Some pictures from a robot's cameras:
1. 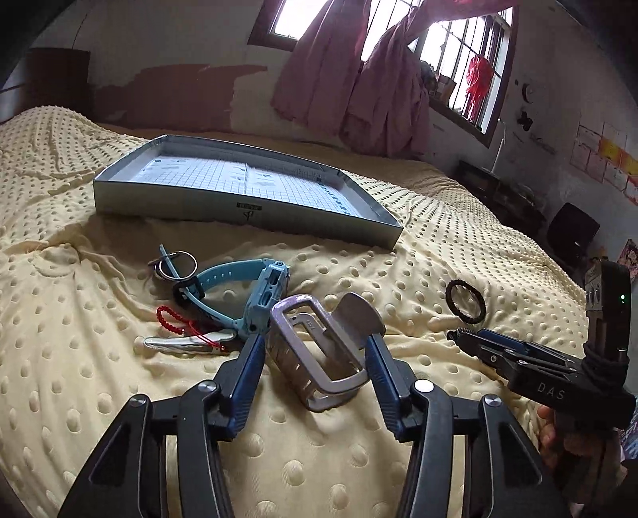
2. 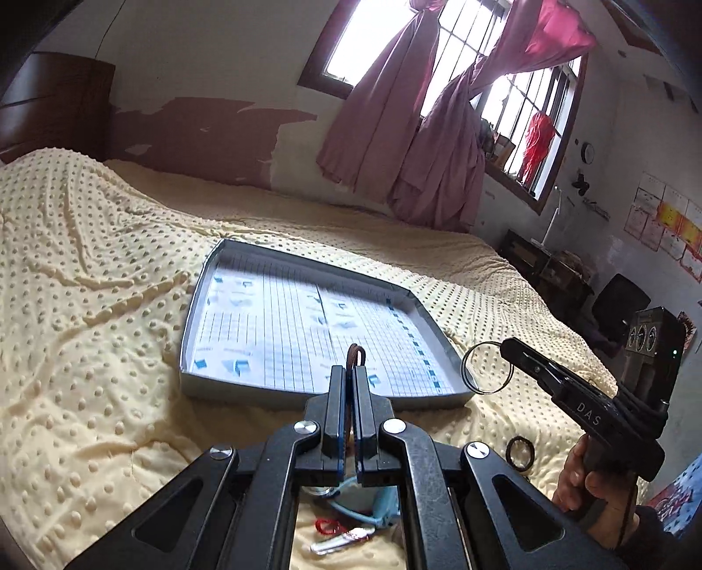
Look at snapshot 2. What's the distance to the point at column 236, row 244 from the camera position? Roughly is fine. 37 centimeters.
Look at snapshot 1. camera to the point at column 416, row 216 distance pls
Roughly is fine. 43 centimeters.
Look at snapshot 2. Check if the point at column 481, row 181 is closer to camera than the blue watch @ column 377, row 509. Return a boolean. False
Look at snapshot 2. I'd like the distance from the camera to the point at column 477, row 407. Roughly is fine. 32 centimeters.
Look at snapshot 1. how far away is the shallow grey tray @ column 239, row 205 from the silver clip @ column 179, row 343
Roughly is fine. 13 centimeters.
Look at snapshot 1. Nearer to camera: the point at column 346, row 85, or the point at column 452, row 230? The point at column 452, row 230.
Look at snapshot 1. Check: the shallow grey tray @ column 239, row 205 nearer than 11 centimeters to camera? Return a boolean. False
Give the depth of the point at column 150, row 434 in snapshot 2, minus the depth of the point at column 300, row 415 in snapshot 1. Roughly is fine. 5 centimeters.
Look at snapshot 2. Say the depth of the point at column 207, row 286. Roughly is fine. 30 centimeters.
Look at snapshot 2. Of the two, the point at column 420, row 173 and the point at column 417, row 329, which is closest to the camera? The point at column 417, row 329.
